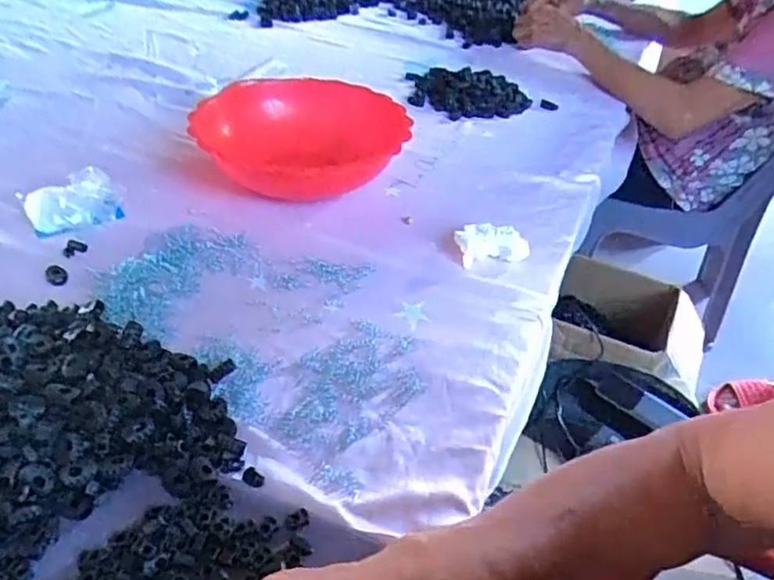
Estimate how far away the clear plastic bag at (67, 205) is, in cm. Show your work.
Edges: (31, 224), (115, 187)
Actual size ≈ 9.3 cm
Apparent size = √((115 - 31)² + (224 - 187)²) = 92 px
Focal length ≈ 610 px
Depth = focal length × actual size / apparent size = 610 × 9.3 / 92 = 61.7 cm
